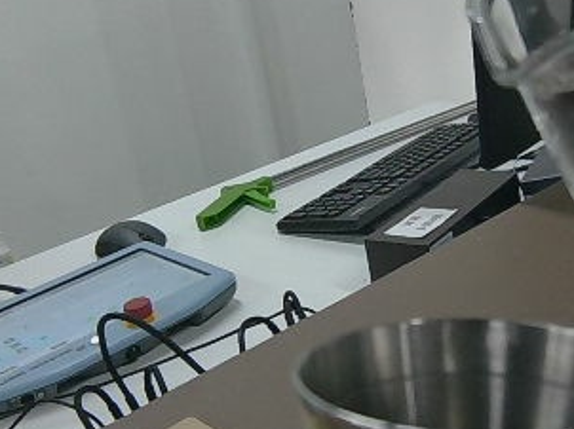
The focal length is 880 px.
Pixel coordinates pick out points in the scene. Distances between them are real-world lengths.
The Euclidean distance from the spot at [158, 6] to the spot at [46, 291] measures 182.3 cm.
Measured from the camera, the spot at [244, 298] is 100.9 cm away.
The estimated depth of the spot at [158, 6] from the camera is 274.7 cm.
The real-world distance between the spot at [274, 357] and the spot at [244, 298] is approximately 35.0 cm.
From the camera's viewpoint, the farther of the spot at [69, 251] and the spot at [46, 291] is the spot at [69, 251].
